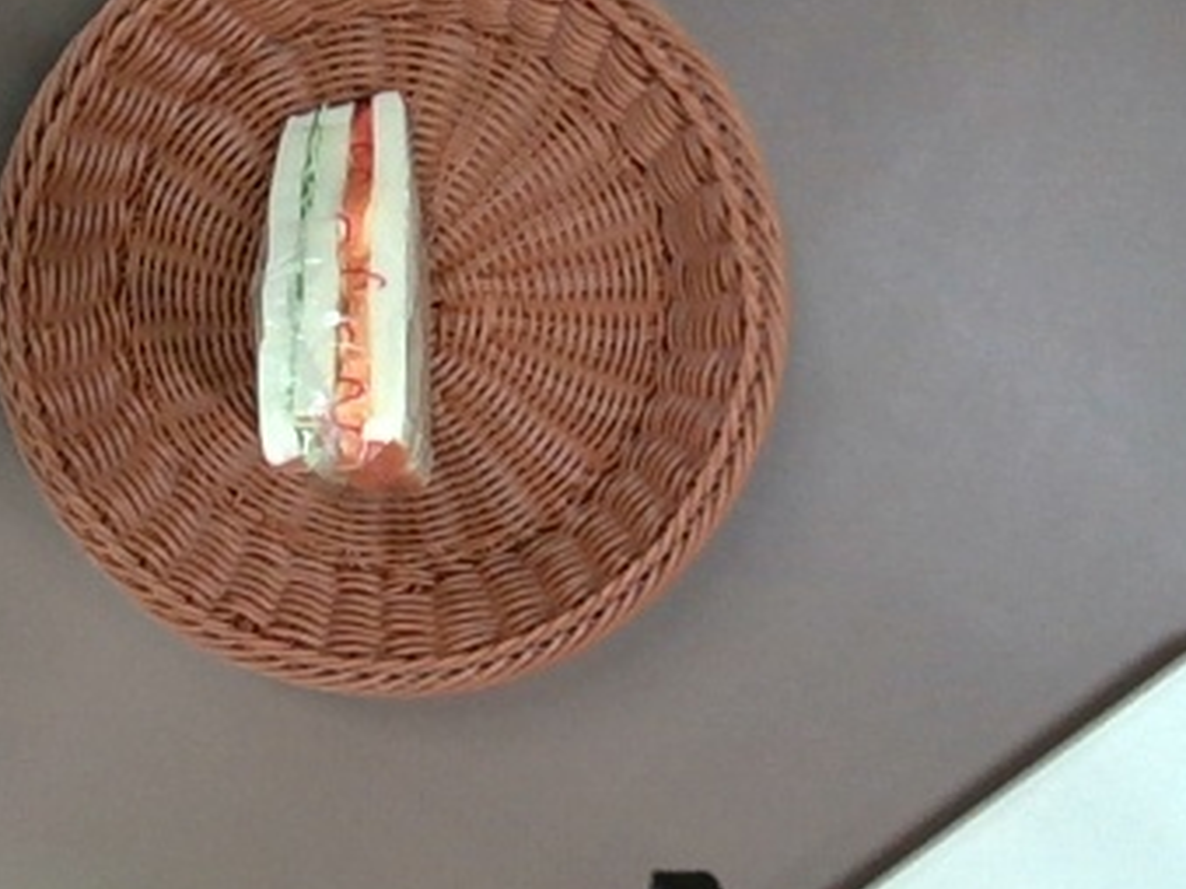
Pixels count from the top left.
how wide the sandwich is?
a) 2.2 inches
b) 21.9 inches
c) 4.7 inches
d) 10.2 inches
a) 2.2 inches
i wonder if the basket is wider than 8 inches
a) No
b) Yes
b) Yes
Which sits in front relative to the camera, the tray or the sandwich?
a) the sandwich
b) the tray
a) the sandwich
